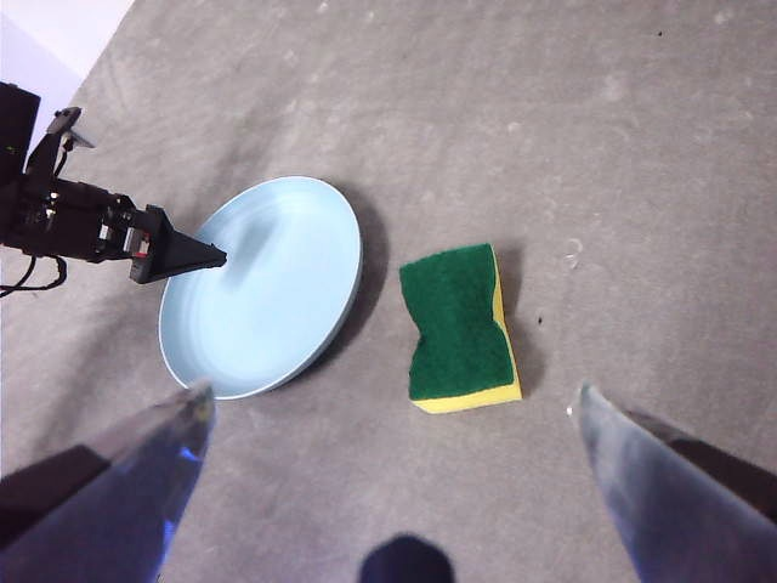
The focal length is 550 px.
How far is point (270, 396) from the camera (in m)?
0.430
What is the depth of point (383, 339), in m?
0.407
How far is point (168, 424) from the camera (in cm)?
10.3
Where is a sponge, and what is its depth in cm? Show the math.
Location: (459, 324)
Endpoints: (441, 251), (468, 408)
Apparent span = sqrt((468 - 441)^2 + (408 - 251)^2) = 159 px
Physical span: about 10.5 cm
Depth = focal length * physical span / apparent span = 550 * 10.5 / 159 = 36.3 cm
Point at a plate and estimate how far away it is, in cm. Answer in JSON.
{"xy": [262, 292], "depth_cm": 47.3}
